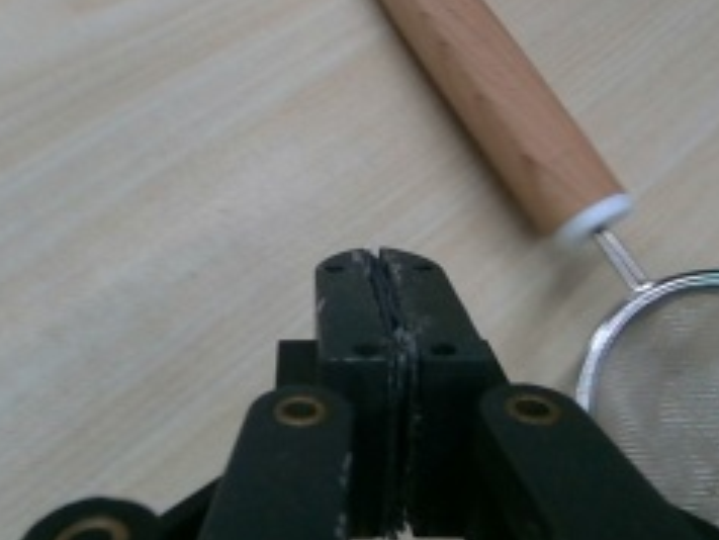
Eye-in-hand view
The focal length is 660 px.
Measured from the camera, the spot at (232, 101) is 16 centimeters away.
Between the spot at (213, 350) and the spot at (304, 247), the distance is 3 centimeters.
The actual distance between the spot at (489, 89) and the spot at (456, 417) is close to 12 centimeters.
